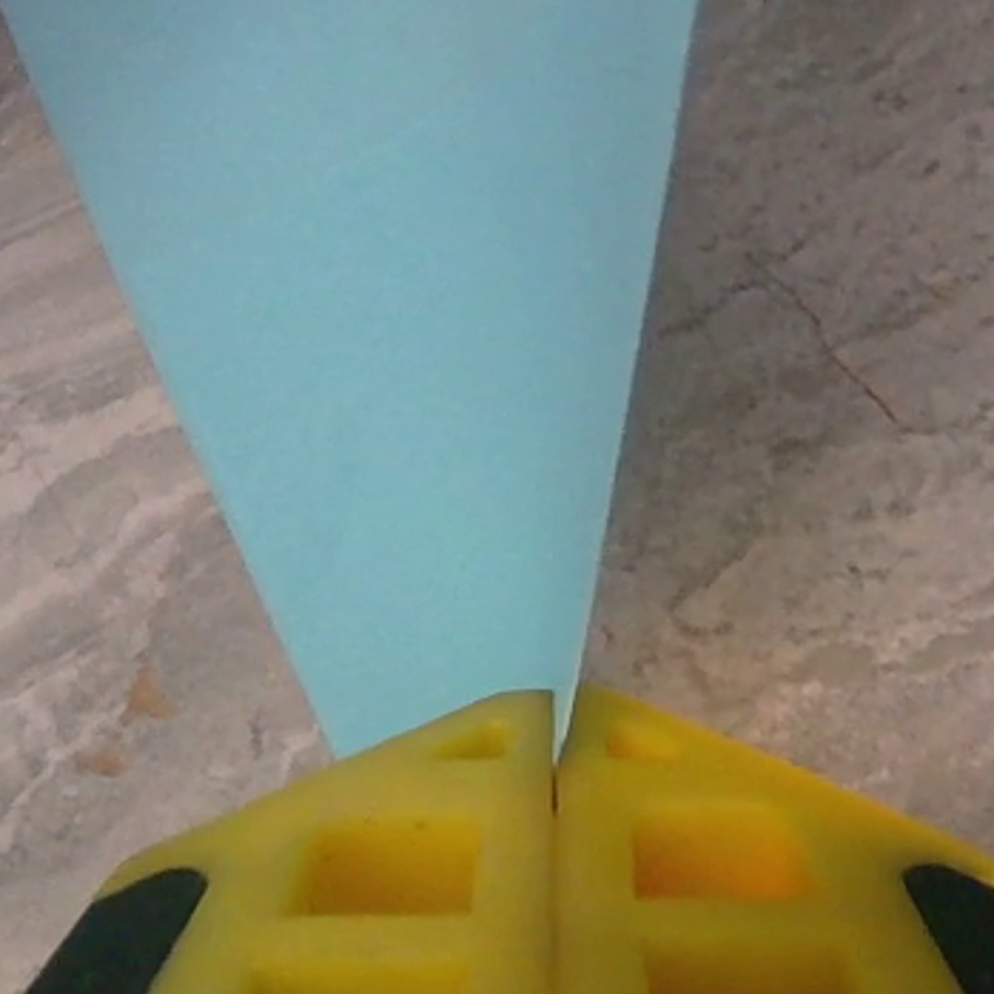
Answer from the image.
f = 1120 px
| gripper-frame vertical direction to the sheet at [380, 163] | up |
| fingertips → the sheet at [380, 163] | 5.5 cm |
